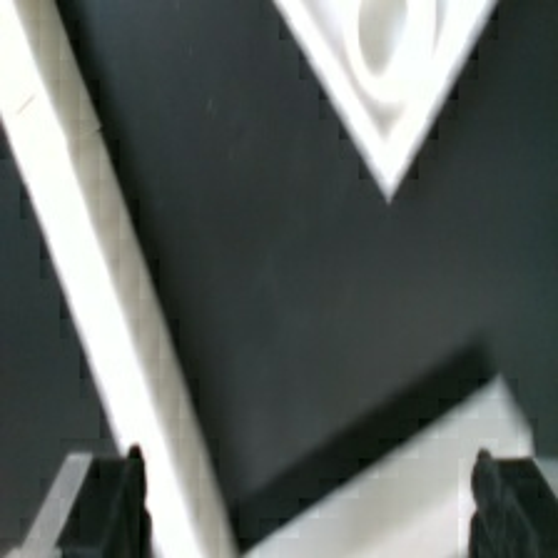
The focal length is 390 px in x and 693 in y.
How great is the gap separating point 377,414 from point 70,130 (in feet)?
0.542

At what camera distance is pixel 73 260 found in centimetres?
17.1

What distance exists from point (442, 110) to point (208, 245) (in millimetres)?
117

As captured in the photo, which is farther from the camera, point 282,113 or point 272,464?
point 272,464

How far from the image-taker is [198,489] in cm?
19.4

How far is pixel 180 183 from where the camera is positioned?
192 mm

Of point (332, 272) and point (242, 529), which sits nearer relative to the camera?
point (332, 272)

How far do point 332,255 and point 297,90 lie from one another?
0.048 m

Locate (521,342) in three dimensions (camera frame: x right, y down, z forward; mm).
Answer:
(121, 19, 201)

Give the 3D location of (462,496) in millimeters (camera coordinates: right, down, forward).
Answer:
(84, 58, 184)

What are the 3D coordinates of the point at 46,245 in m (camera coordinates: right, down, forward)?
(-0.120, -0.008, 0.199)

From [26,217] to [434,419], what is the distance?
0.712 ft

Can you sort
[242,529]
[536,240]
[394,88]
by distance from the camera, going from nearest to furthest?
[394,88] → [536,240] → [242,529]

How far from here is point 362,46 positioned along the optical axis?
0.576 feet

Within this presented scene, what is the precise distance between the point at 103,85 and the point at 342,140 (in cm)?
11.3

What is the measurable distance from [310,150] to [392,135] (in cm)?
4.3

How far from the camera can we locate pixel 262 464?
21.7 cm

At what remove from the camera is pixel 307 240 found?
0.195 m

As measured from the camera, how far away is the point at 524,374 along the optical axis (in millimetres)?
203

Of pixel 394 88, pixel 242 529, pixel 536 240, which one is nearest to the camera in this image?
pixel 394 88

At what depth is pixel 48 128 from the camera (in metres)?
0.162

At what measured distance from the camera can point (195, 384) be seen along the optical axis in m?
0.210
